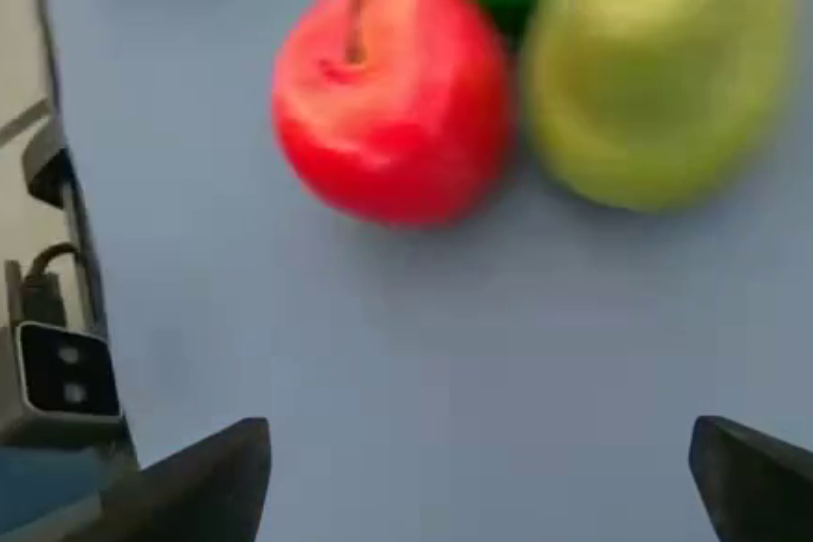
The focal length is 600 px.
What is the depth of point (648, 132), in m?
0.154
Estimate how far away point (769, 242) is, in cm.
18.4
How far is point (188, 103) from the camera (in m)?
0.298
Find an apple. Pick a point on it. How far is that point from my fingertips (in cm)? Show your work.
Where the fingertips would meet: pixel (479, 438), depth: about 10.9 cm
Apple: pixel (392, 101), depth: about 17.7 cm
Ahead = object depth - fingertip depth = 17.7 - 10.9 = 6.8 cm
Right of the fingertips: about -1.9 cm
Down from the fingertips: about -8.8 cm
Straight-line distance = sqrt(ahead^2 + right^2 + down^2) = sqrt(6.8^2 + (-1.9)^2 + (-8.8)^2) = 11.3 cm
